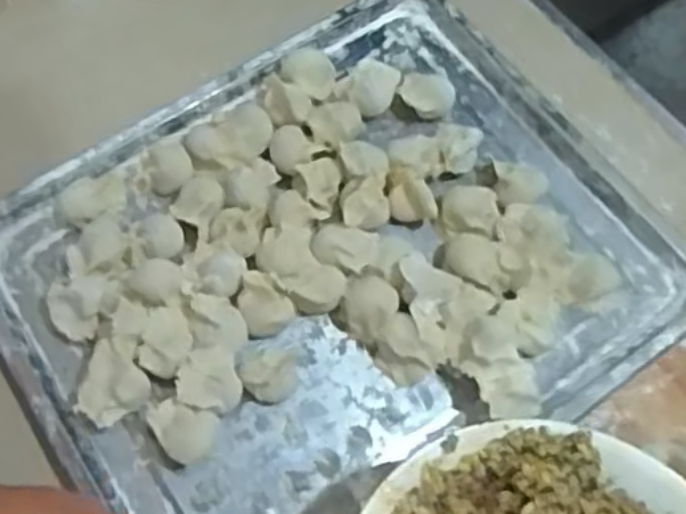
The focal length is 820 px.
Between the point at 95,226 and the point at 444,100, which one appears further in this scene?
the point at 444,100

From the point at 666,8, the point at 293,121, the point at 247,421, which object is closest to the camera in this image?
the point at 247,421

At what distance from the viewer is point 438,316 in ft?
1.865

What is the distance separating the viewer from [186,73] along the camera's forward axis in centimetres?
65.9

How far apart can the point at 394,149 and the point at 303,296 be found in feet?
0.433

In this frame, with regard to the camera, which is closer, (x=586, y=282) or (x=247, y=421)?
(x=247, y=421)

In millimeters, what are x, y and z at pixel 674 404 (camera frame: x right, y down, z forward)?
(200, 88, 567)

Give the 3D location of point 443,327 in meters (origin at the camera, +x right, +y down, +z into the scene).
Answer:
(0.063, 0.044, 0.569)

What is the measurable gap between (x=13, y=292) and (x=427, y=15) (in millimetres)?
392

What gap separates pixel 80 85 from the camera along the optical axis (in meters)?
0.628

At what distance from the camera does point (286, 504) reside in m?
0.525

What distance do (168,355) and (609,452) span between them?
0.253m

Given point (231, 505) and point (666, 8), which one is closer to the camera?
point (231, 505)

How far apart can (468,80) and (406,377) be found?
24.4cm

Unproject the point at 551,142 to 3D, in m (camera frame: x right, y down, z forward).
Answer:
(0.155, -0.089, 0.659)

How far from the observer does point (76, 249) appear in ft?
1.800

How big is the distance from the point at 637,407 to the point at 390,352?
15.1 centimetres

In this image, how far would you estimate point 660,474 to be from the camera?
481 mm

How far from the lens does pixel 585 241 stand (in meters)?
0.623

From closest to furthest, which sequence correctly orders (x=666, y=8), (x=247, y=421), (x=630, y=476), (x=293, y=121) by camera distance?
(x=630, y=476), (x=247, y=421), (x=293, y=121), (x=666, y=8)

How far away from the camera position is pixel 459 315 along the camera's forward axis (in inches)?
22.42

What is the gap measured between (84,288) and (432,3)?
1.190 feet

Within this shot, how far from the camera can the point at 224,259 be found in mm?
549
